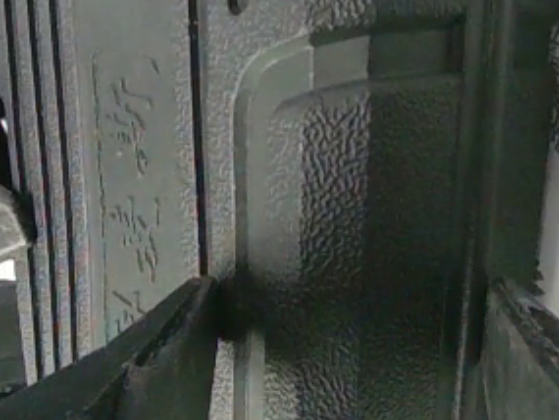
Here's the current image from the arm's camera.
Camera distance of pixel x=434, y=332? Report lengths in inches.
Its depth is about 5.2 in.
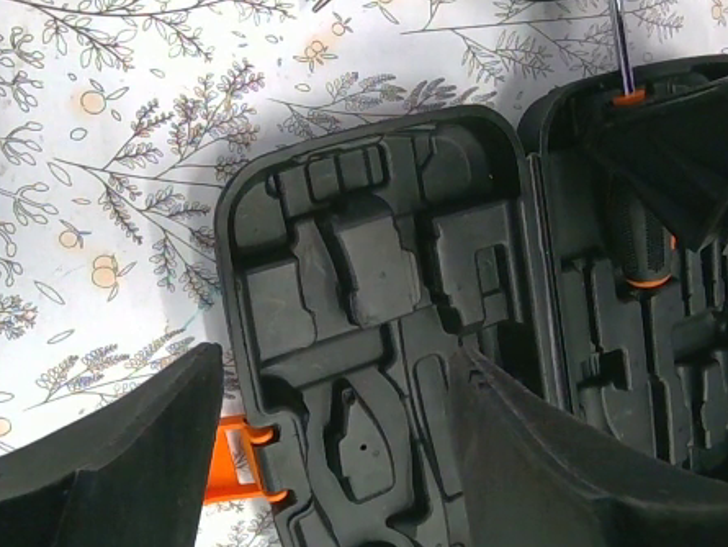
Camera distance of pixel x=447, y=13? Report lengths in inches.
Its depth is about 11.7 in.
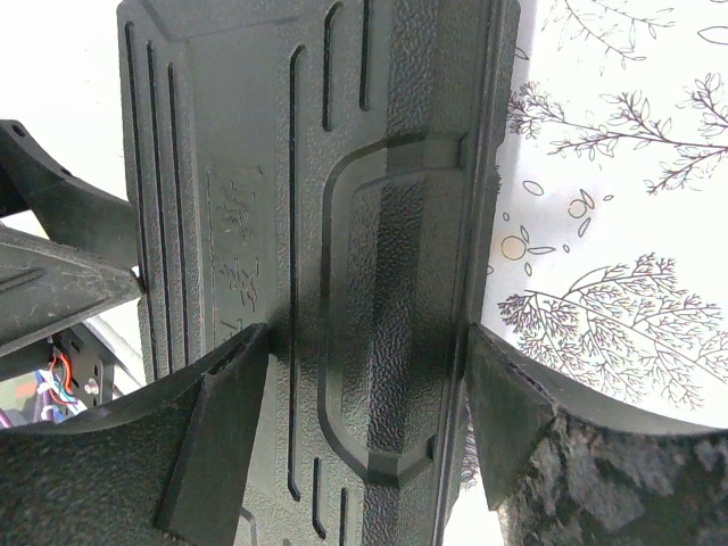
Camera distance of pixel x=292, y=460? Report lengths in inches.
Its depth is about 6.0 in.
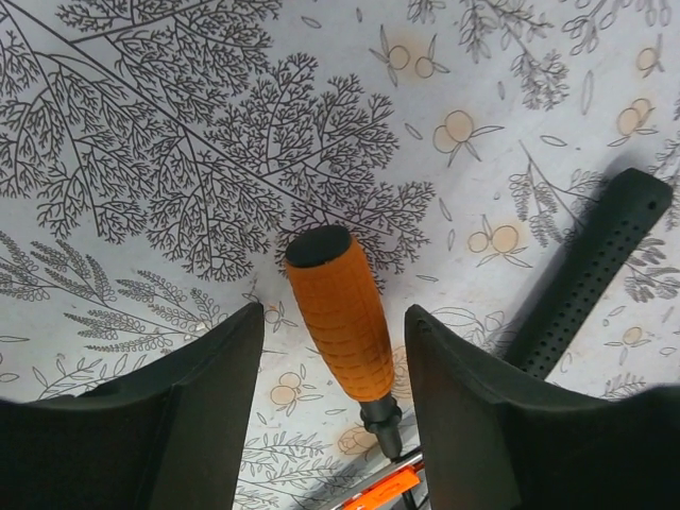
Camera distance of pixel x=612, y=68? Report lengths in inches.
Its depth is about 5.5 in.
